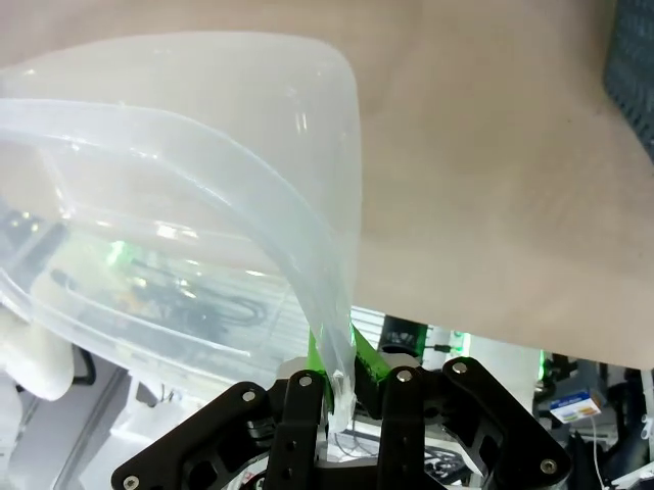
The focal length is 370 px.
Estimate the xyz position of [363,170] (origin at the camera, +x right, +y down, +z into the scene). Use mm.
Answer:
(29, -66, 297)

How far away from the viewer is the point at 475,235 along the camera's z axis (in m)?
0.309

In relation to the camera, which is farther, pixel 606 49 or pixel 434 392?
pixel 606 49

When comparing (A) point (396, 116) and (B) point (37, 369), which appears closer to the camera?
(A) point (396, 116)

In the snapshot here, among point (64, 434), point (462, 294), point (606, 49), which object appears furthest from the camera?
point (64, 434)

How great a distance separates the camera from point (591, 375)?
1.216 meters

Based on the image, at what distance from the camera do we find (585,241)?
0.275 metres

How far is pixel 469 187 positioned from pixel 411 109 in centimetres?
7.9

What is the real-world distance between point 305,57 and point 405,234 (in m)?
0.176

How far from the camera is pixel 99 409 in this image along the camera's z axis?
264.6 centimetres

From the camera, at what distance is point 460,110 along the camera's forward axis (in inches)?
9.40

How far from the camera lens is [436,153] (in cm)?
26.8

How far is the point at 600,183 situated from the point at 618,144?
37mm

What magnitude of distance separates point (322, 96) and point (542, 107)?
15.9 cm

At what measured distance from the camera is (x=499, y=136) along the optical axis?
24.2 cm

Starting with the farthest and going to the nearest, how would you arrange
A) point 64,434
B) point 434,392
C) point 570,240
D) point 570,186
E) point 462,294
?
point 64,434 > point 462,294 > point 570,240 > point 570,186 > point 434,392

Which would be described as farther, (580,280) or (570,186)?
(580,280)

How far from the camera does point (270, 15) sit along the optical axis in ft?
0.739

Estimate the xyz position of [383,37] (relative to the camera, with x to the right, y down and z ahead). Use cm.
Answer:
(3.8, -14.4, 21.8)

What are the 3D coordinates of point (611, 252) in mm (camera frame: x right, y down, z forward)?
(262, 1, 271)

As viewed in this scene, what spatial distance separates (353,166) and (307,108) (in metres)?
0.061

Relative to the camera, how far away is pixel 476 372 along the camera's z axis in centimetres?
11.2

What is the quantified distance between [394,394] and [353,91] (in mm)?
216
